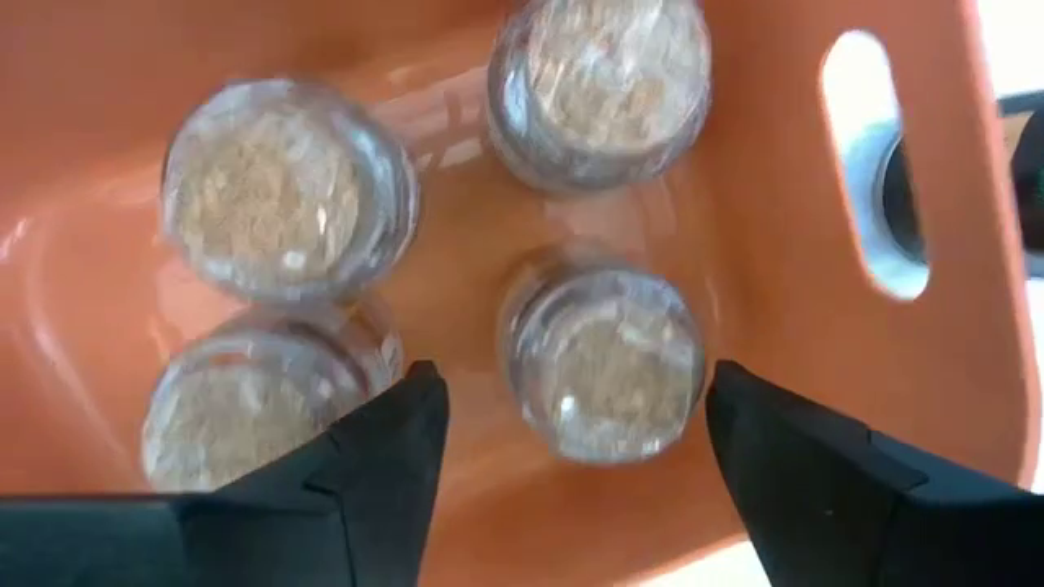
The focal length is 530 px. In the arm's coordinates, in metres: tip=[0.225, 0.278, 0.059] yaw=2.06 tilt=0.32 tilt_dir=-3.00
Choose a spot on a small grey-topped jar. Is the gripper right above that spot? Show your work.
Small grey-topped jar: pixel (599, 335)
Going straight down, the gripper lands at: (575, 390)
Gap right in the picture ~ 0.002 m
Gap up in the picture ~ 0.014 m
Picture right, in the arm's axes = (cos(yaw), sin(yaw)) = (cos(2.06), sin(2.06)) = (-0.470, 0.883)
Picture up, in the arm's axes = (-sin(yaw), cos(yaw)) = (-0.883, -0.470)
Move = gap right * picture right + gap up * picture up = 0.002 * (-0.470, 0.883) + 0.014 * (-0.883, -0.470) = (-0.013, -0.005) m
New position = tip + move = (0.225, 0.278) + (-0.013, -0.005) = (0.212, 0.273) m
Length of the move = sqrt((-0.013)**2 + (-0.005)**2) = 0.014 m
Lined up (within 0.02 m)? 0.014 < 0.02, so yes
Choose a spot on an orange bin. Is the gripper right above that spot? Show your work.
Orange bin: pixel (738, 225)
Going straight down, the gripper lands at: (575, 390)
Gap right in the picture ~ 0.048 m
Gap up in the picture ~ 0.037 m
Picture right, in the arm's axes = (cos(yaw), sin(yaw)) = (cos(2.06), sin(2.06)) = (-0.470, 0.883)
Picture up, in the arm's axes = (-sin(yaw), cos(yaw)) = (-0.883, -0.470)
Move = gap right * picture right + gap up * picture up = 0.048 * (-0.470, 0.883) + 0.037 * (-0.883, -0.470) = (-0.055, 0.025) m
New position = tip + move = (0.225, 0.278) + (-0.055, 0.025) = (0.170, 0.303) m
Length of the move = sqrt((-0.055)**2 + 0.025**2) = 0.060 m
Lined up (within 0.02 m)? 0.060 >= 0.02, so no
